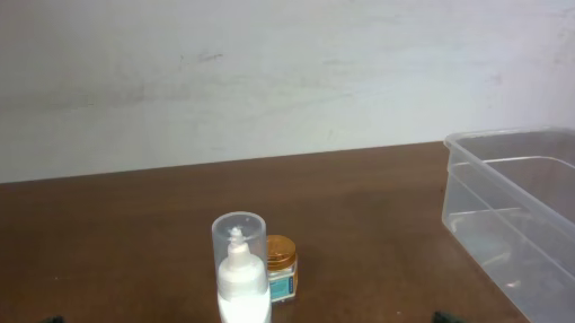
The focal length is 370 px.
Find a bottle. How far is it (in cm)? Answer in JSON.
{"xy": [239, 227], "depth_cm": 19.2}
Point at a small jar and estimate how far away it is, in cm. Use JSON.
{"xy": [281, 246], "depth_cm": 31.8}
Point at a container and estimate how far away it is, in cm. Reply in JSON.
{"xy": [527, 204], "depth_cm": 27.3}
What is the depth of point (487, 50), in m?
0.563
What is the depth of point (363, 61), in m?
0.563
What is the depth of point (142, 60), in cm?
54.9
